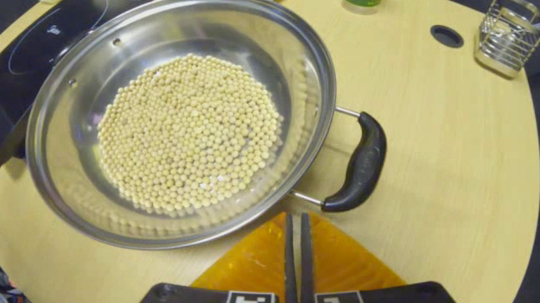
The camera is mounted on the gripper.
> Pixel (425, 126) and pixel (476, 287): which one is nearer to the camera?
Pixel (476, 287)
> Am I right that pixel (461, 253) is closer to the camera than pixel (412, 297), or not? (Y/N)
N
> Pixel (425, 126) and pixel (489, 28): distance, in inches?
~8.1 inches
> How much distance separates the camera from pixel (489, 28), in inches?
~9.8 inches
